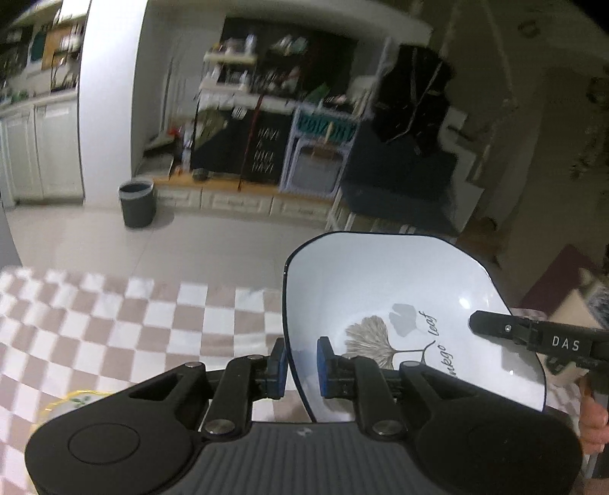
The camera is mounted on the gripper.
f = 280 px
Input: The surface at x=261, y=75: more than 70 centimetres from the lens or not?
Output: yes
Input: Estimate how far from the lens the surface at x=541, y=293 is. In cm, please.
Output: 175.6
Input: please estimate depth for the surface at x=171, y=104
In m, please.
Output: 1.648
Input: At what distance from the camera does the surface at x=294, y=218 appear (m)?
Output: 1.948
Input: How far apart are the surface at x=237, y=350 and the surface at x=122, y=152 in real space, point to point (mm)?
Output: 1801
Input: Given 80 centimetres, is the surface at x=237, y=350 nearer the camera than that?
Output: yes
